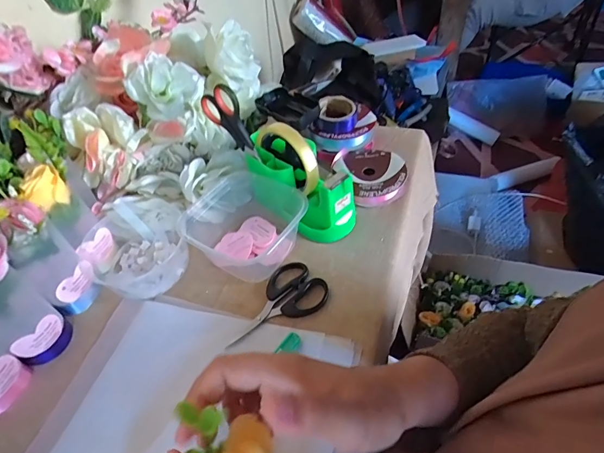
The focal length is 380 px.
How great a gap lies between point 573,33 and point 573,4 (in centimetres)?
31.8

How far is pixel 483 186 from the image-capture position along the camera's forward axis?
1.201 metres

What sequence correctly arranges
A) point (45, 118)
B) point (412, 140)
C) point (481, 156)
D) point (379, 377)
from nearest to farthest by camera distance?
point (379, 377) → point (45, 118) → point (412, 140) → point (481, 156)

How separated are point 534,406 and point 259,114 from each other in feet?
1.626

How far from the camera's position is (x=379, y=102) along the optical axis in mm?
963

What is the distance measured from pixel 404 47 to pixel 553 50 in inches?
44.47

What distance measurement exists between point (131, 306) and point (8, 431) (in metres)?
0.144

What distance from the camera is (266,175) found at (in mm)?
439

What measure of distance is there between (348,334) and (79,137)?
0.375m

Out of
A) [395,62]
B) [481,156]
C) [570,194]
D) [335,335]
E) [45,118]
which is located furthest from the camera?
[481,156]

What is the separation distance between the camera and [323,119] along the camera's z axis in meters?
0.524

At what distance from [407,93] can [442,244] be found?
0.410m

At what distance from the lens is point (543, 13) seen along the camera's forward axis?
1.491 meters

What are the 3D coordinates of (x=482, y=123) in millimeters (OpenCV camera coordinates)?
(686, -392, 1464)

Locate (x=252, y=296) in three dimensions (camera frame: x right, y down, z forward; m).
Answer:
(-0.053, 0.074, 0.406)

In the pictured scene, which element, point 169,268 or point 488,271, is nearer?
point 169,268

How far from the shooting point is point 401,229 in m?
0.463

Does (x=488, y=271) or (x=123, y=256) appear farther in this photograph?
(x=488, y=271)

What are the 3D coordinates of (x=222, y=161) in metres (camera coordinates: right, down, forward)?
(-0.101, -0.083, 0.488)

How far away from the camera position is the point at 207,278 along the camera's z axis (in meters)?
0.433

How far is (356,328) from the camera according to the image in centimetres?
36.8

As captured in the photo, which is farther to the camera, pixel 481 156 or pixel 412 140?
pixel 481 156

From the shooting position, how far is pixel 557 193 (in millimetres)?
1209
